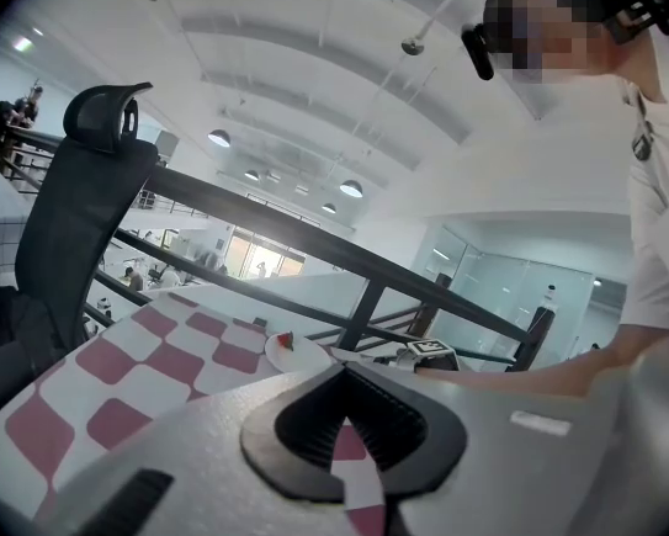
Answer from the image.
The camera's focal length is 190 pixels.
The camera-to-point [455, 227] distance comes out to 3.7 metres.
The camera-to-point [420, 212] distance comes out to 3.4 metres.
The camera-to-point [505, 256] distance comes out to 3.3 metres.
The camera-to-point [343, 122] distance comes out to 3.7 metres.
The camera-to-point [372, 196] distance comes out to 6.1 metres.
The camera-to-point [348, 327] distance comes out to 0.6 metres.
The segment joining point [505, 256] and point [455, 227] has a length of 1.4 metres.
